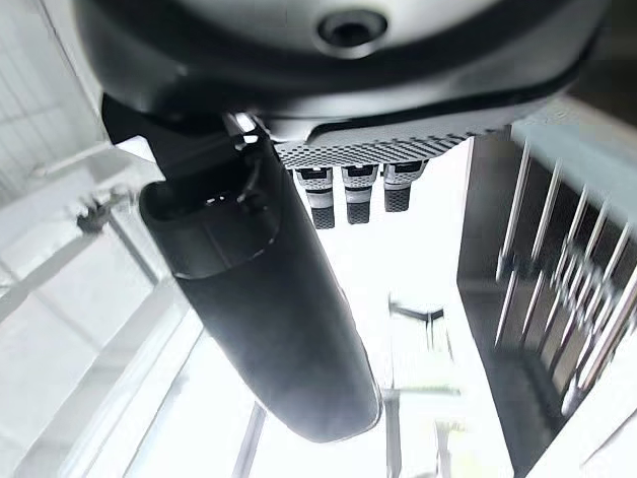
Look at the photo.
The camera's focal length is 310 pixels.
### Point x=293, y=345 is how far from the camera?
71 mm.

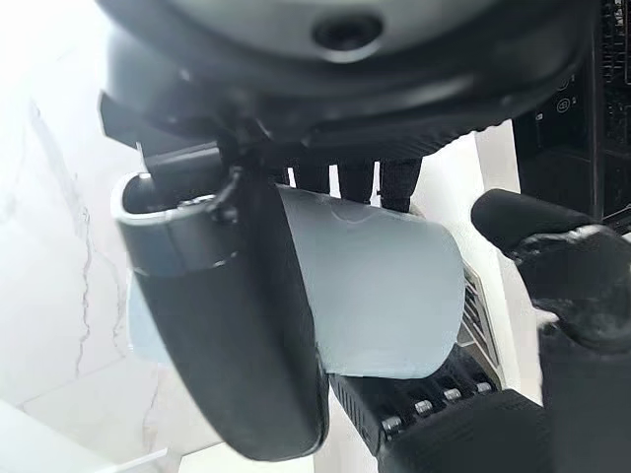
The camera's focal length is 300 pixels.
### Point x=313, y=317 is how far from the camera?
94 mm.

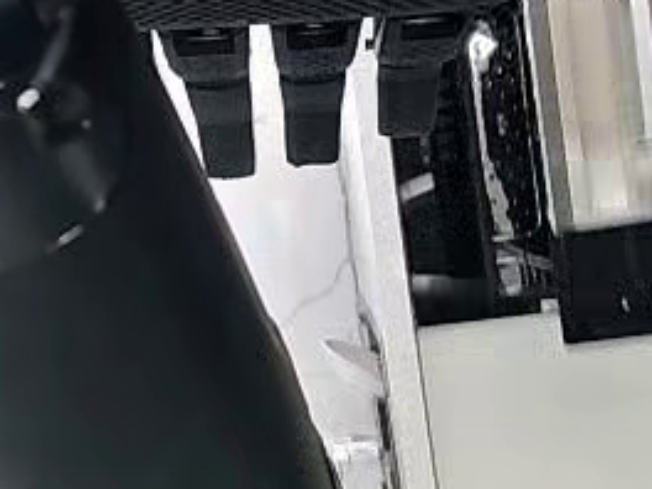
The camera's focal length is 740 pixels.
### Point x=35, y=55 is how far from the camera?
53 mm.

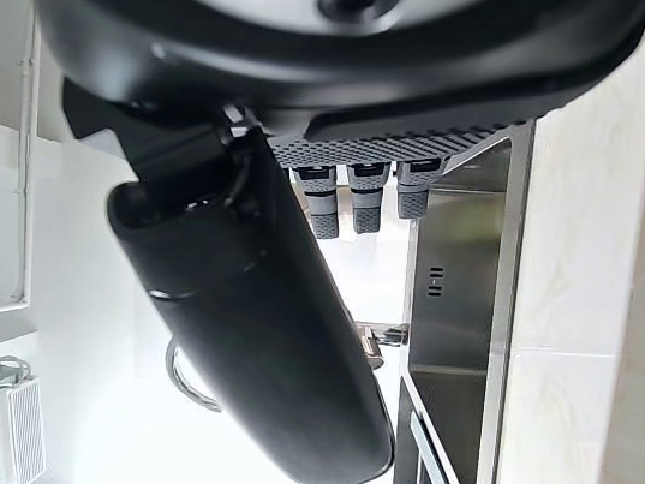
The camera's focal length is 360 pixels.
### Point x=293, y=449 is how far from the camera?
76 mm.

